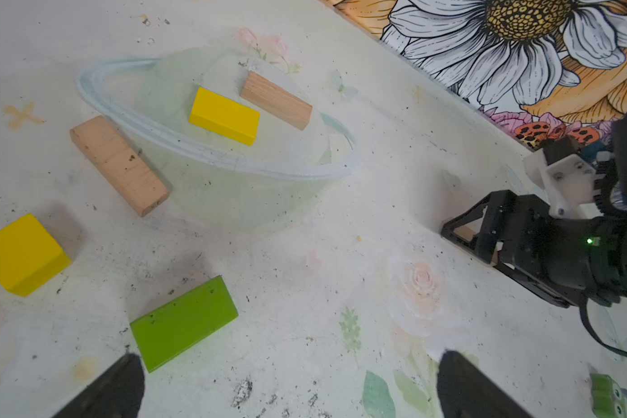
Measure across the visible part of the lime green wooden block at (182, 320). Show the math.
Actual size: about 3.0 cm
Edge pixels: (171, 300), (196, 344)
Size in the image = sqrt((196 - 171)^2 + (344 - 300)^2) = 51 px
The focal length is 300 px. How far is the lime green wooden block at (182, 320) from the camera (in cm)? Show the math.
Distance = focal length * actual size / size in the image = 300 * 3.0 / 51 = 17.6 cm
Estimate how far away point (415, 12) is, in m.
0.460
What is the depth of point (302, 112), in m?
0.324
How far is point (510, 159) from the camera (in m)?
0.517
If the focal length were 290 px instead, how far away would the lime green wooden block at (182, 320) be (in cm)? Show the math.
Distance = focal length * actual size / size in the image = 290 * 3.0 / 51 = 17.1 cm
